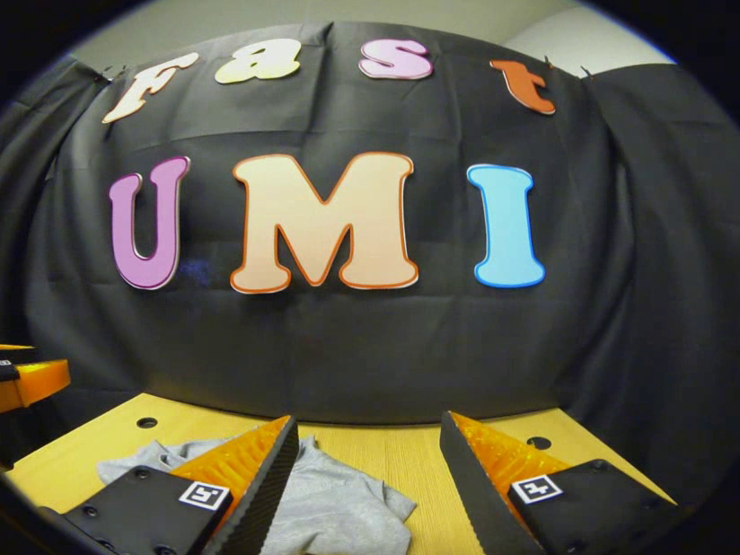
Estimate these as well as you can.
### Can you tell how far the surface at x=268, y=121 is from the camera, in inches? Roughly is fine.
20 in

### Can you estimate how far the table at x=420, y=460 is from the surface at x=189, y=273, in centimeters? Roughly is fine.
61 cm

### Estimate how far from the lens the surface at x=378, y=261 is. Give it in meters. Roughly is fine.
0.53 m

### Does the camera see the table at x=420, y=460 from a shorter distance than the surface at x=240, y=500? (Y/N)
N

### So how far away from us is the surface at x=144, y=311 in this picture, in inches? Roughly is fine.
19 in

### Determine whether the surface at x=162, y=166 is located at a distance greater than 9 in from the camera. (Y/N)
Y

